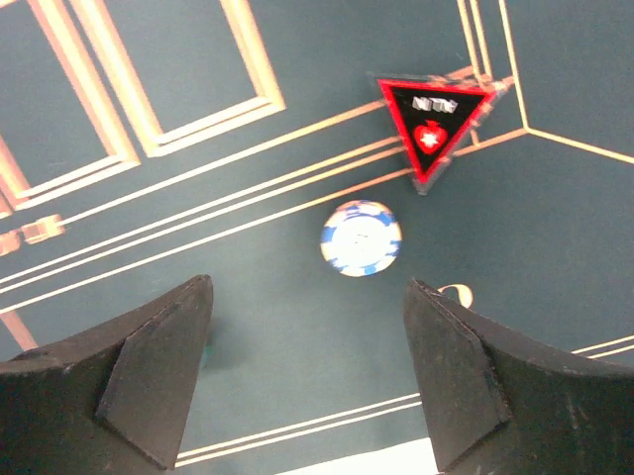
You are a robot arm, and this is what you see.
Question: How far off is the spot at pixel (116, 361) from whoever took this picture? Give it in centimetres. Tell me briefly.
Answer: It's 7.7 centimeters away.

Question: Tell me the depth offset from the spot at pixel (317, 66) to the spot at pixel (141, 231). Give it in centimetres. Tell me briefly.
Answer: Something like 3.3 centimeters.

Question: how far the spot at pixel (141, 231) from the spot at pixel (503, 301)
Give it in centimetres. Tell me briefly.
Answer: They're about 22.8 centimeters apart.

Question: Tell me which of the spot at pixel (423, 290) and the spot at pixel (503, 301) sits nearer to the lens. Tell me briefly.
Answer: The closer one is the spot at pixel (423, 290).

